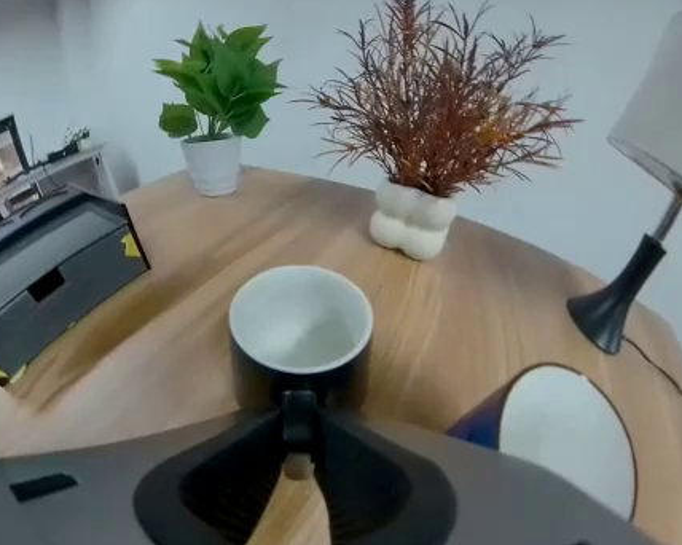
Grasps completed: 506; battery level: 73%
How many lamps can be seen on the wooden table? One lamp
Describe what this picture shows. A gripper reaches over a curved wooden tabletop holding two cups, a green potted plant, reddish-brown foliage in a white vase, a lamp and a dark grey box.
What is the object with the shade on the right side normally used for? It is normally used to light up the area around it.
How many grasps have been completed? 506 grasps
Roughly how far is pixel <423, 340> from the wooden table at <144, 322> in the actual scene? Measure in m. Roughly 0.247 metres in a straight line.
